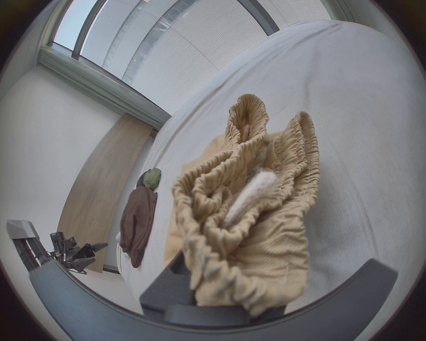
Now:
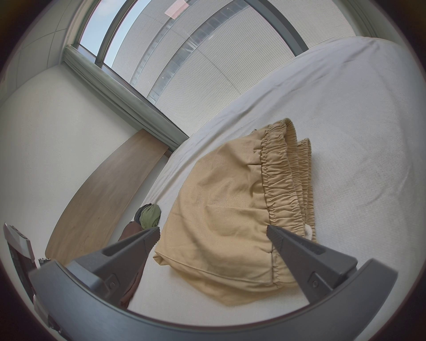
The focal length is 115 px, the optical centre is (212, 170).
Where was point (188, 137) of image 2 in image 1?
[170, 115]
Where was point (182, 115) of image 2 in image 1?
[163, 95]
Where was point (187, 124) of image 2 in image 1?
[169, 103]
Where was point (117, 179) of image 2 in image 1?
[110, 163]
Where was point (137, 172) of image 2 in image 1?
[128, 153]
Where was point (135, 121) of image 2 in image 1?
[117, 107]
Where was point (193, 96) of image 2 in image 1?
[173, 75]
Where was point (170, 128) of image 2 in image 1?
[153, 109]
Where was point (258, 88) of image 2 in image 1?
[231, 66]
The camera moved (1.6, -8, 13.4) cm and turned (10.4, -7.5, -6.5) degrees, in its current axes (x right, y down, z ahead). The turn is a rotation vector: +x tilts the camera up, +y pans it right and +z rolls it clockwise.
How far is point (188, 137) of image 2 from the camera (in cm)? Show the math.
In image 1: (170, 115)
Lens distortion: too large to triangulate
Depth ≈ 122.5 cm
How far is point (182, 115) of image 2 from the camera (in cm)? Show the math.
In image 1: (163, 95)
Lens distortion: too large to triangulate
Depth ≈ 114.0 cm
